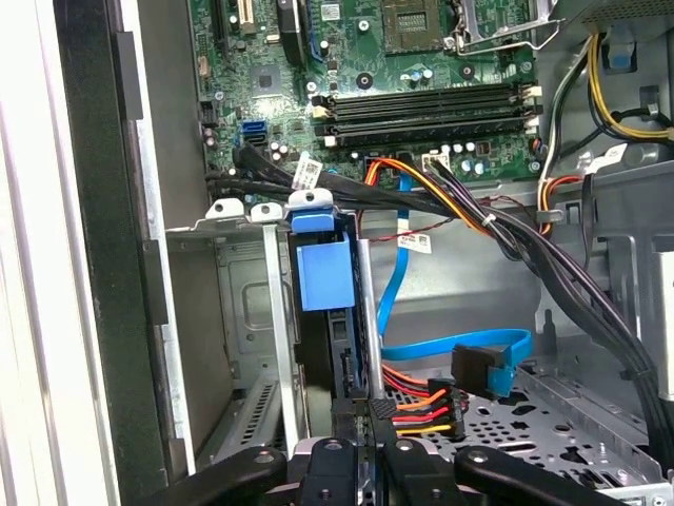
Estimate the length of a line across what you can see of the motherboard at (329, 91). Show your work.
Physical span ~ 23.6 cm
Opposite edges: (198, 91), (531, 91)
Span in pixels = 531 - 198 = 333 px
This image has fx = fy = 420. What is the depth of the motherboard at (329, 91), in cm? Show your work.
Depth = focal length * physical span / span in pixels = 420 * 23.6 / 333 = 29.8 cm
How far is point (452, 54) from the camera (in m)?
0.30
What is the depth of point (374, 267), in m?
0.33
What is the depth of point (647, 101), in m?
0.32
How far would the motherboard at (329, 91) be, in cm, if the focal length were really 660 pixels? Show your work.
Depth = focal length * physical span / span in pixels = 660 * 23.6 / 333 = 46.8 cm
